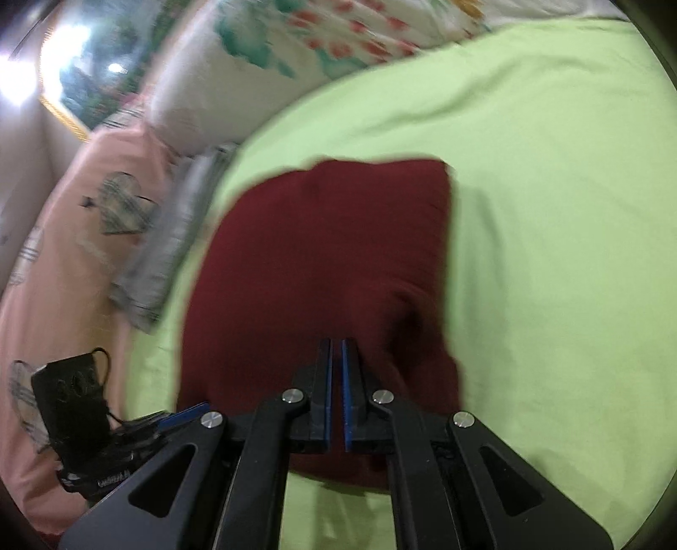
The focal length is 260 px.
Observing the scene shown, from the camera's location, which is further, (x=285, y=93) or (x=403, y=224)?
(x=285, y=93)

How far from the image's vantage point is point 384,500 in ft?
0.349

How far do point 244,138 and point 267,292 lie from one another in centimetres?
60.3

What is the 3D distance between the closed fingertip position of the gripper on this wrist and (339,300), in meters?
0.027

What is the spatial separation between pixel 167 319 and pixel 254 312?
16.33 inches

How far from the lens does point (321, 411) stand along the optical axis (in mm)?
70

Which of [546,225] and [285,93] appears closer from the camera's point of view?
[546,225]

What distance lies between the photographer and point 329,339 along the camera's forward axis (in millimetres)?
116

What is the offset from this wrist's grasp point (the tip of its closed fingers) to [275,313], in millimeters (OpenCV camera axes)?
(-36, -18, 17)

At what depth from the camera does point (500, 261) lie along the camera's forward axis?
0.458ft

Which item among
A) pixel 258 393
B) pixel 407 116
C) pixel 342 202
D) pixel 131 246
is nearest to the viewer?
pixel 258 393

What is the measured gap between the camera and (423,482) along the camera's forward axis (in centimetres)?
4.1

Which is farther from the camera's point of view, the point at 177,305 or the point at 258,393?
the point at 177,305

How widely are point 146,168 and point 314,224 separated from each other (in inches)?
30.82

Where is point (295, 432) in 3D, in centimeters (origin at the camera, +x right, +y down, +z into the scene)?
(-1.1, 4.2, 6.3)

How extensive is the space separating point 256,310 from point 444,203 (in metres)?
0.132

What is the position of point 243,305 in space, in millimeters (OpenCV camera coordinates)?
(-59, 16, 159)

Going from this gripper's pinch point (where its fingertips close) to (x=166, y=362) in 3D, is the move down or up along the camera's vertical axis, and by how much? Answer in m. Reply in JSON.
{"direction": "down", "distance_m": 0.100}

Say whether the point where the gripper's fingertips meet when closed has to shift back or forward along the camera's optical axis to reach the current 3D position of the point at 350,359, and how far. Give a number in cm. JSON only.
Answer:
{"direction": "back", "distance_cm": 3.2}

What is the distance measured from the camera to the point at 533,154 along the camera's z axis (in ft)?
0.487

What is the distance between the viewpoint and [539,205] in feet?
0.431

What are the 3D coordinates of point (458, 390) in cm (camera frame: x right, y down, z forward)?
(6.2, 5.6, 11.4)

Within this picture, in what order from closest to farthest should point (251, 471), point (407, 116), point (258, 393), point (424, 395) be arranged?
1. point (251, 471)
2. point (424, 395)
3. point (258, 393)
4. point (407, 116)

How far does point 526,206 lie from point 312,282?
15.3 centimetres

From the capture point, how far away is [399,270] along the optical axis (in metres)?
0.128

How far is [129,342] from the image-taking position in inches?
20.59

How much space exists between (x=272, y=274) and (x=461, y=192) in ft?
0.522
